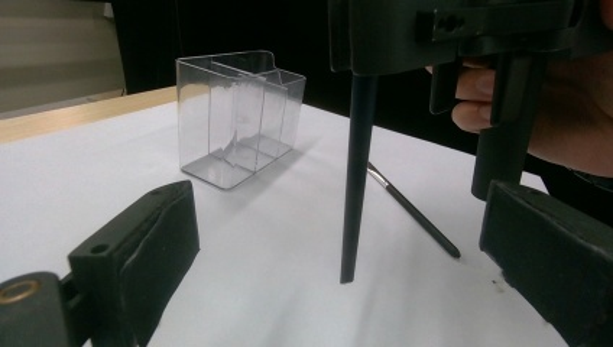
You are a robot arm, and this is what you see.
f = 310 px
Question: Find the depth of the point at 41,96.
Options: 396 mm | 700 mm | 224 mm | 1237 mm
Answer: 1237 mm

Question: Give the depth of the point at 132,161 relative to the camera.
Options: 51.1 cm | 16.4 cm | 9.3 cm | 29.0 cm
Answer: 29.0 cm

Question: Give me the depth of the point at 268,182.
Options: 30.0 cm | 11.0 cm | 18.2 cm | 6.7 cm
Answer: 30.0 cm

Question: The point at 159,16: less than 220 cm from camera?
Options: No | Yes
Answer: Yes

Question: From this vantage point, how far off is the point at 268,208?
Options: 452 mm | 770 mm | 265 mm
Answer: 265 mm

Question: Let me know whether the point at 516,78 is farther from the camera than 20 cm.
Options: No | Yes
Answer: No

